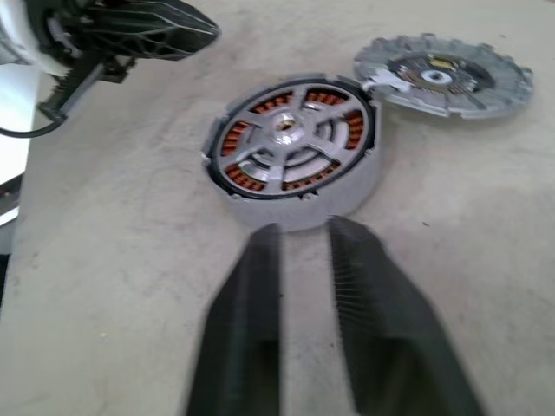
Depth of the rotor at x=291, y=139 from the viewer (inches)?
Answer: Depth: 6.5 inches.
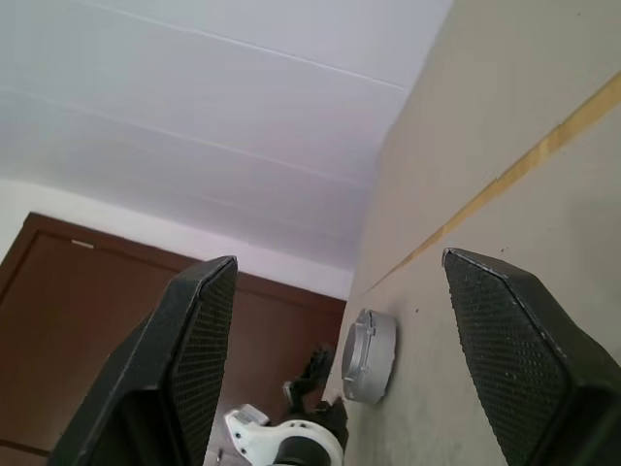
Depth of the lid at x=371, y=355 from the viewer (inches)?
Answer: Depth: 13.0 inches.
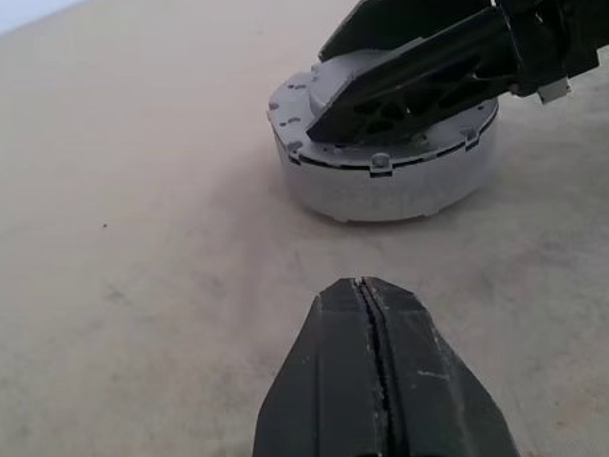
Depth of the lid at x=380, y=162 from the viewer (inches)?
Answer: Depth: 6.9 inches.
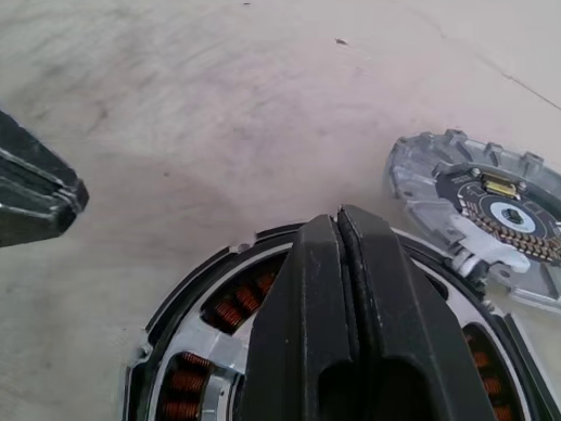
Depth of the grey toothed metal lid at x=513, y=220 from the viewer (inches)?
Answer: Depth: 5.2 inches.
